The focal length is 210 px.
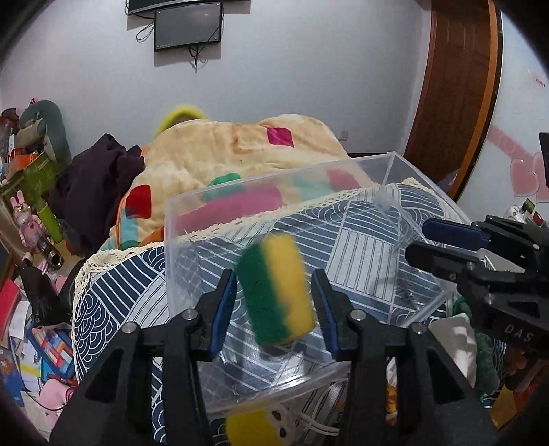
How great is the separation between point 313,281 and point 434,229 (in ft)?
0.364

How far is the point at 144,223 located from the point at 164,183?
0.365 feet

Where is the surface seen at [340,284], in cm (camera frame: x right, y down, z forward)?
(6.1, 5.8, 18.4)

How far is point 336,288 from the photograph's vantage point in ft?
0.594

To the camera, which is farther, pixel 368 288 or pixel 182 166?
pixel 182 166

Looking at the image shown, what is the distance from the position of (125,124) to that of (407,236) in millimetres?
1521

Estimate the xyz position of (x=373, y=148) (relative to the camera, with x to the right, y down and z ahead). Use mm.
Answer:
(990, -744, 1872)

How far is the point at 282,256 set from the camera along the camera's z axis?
11.3 centimetres

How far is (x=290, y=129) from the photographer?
2.158ft

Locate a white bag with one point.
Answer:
(456, 336)

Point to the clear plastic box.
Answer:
(192, 213)

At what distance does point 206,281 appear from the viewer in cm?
18.8

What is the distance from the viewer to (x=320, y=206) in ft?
0.846

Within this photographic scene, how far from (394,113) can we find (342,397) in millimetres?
2247

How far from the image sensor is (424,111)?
148.9cm

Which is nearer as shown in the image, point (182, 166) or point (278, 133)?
point (182, 166)

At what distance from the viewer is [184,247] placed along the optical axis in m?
0.168

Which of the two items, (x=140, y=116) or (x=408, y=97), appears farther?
(x=408, y=97)

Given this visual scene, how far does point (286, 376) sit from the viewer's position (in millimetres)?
130
